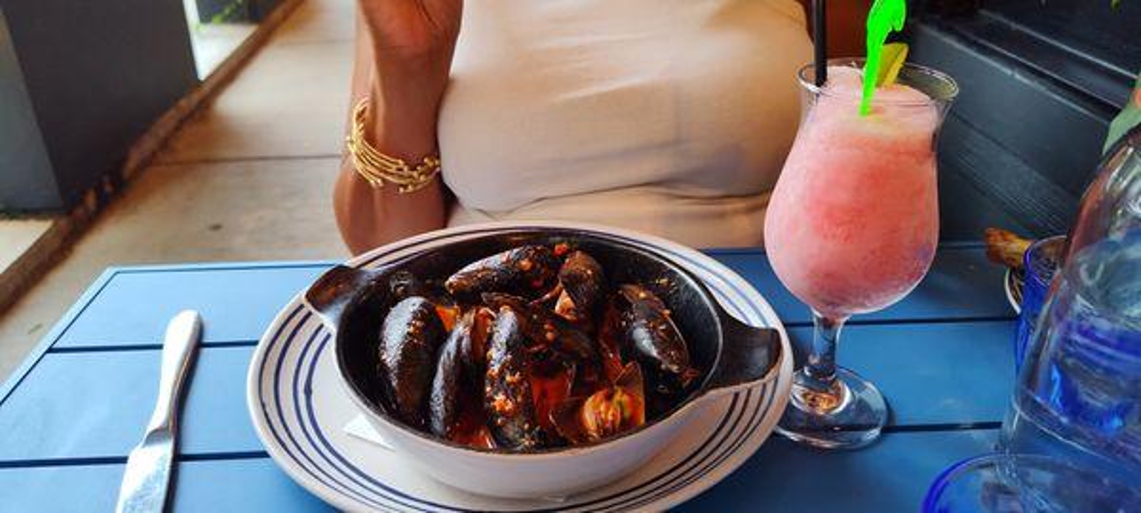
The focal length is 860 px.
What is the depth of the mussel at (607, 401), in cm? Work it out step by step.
Opposite edges: (554, 430), (644, 381)
Real size ≈ 5.7 cm
Size in the image = √((644 - 554)² + (430 - 381)²) = 102 px
Distance from the camera = focal length × real size / size in the image = 860 × 5.7 / 102 = 48.1 cm
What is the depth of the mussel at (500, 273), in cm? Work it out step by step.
Opposite edges: (445, 281), (556, 267)
Real size ≈ 7.8 cm
Size in the image = √((556 - 445)² + (281 - 267)²) = 112 px
Distance from the camera = focal length × real size / size in the image = 860 × 7.8 / 112 = 59.9 cm
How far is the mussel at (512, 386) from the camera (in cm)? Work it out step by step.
Opposite edges: (503, 304), (515, 451)
Real size ≈ 8.3 cm
Size in the image = √((515 - 503)² + (451 - 304)²) = 147 px
Distance from the camera = focal length × real size / size in the image = 860 × 8.3 / 147 = 48.6 cm
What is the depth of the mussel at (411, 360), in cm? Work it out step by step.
Opposite edges: (423, 296), (398, 416)
Real size ≈ 7.4 cm
Size in the image = √((423 - 398)² + (416 - 296)²) = 123 px
Distance from the camera = focal length × real size / size in the image = 860 × 7.4 / 123 = 51.7 cm
